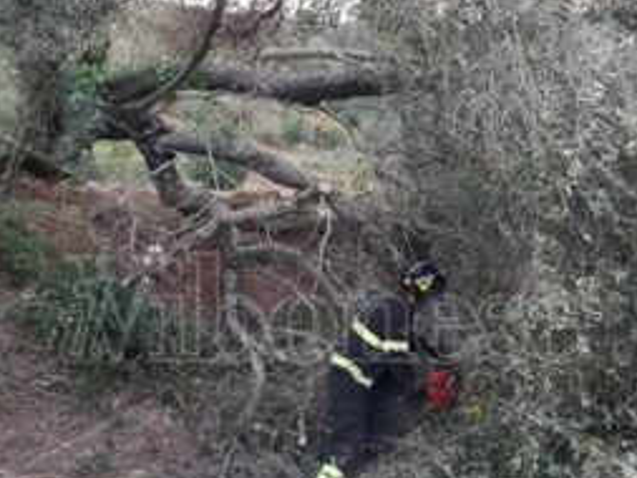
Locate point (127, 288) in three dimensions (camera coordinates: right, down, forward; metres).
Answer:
(-1.32, 0.34, 9.56)

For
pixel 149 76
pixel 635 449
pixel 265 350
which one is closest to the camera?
pixel 635 449

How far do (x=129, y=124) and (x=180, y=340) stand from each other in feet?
8.20

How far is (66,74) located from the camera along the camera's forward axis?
10162 millimetres

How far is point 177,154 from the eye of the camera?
1131 cm

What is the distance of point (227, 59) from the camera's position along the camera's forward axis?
10987 mm

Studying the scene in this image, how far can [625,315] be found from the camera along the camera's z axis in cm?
739

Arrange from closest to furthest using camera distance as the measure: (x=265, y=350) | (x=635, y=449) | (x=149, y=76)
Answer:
(x=635, y=449), (x=265, y=350), (x=149, y=76)

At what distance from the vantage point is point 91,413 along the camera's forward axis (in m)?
8.99

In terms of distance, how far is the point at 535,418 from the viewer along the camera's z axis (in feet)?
23.2

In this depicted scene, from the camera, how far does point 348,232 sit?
9767 mm

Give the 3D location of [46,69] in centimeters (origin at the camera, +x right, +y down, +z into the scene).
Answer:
(-198, -123, 1015)

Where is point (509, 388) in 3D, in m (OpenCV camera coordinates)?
(1.03, 0.80, 7.38)

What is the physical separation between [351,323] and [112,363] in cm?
182

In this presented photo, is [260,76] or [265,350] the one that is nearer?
[265,350]

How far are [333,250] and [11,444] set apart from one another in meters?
2.70

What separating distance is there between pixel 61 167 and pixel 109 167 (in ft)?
4.31

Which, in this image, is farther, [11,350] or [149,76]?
[149,76]

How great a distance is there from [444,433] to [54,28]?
4.04 metres

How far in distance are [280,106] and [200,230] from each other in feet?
7.49

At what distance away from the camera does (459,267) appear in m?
8.22

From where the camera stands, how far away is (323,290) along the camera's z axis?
9534 millimetres

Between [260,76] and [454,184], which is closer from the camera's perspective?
[454,184]
